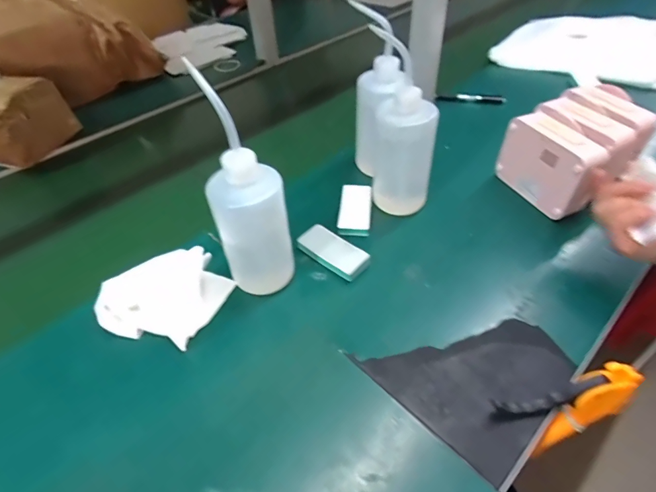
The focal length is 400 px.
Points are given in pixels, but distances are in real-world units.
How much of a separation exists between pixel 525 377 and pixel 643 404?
55.0 centimetres

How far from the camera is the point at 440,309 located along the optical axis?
46.1cm

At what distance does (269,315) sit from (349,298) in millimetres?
96

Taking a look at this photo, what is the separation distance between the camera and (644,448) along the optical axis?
0.745 meters

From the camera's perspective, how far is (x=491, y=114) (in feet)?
2.554

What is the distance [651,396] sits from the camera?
0.732 metres

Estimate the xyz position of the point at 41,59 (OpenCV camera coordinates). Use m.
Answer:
(-0.536, -0.348, 0.750)

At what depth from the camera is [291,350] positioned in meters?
0.447

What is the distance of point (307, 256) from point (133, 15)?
197.1cm

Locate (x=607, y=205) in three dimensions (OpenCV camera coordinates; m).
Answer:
(0.291, -0.042, 0.418)

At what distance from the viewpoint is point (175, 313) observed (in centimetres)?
46.0

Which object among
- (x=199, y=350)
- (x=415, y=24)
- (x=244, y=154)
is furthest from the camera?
(x=415, y=24)

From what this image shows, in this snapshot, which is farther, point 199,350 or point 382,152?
point 382,152

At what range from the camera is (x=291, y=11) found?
1.685 meters

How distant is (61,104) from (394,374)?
2.472 ft

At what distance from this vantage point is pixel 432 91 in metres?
0.718

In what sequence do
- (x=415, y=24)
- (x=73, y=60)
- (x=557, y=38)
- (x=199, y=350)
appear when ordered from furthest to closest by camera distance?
(x=557, y=38)
(x=73, y=60)
(x=415, y=24)
(x=199, y=350)

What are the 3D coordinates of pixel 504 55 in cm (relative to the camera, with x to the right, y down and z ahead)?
(54.4, -58.7, 123.5)

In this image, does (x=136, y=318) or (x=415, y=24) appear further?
(x=415, y=24)

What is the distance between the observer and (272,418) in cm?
42.3

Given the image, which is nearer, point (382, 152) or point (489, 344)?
point (489, 344)

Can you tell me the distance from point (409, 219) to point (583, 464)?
65.9 cm

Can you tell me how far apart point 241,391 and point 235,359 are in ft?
0.111
